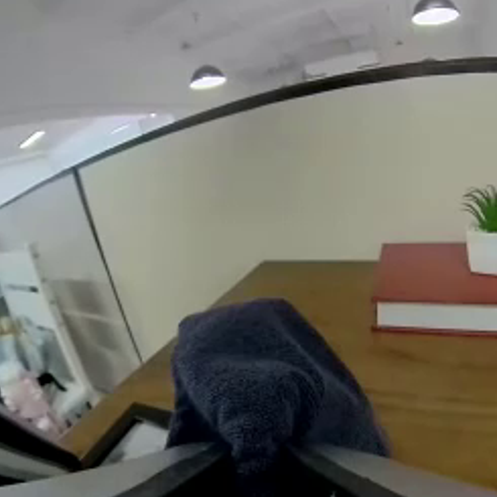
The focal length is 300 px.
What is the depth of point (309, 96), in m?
0.390
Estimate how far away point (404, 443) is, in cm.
17.5
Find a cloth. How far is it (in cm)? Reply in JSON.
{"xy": [254, 376], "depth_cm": 10.6}
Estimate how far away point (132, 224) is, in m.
0.670
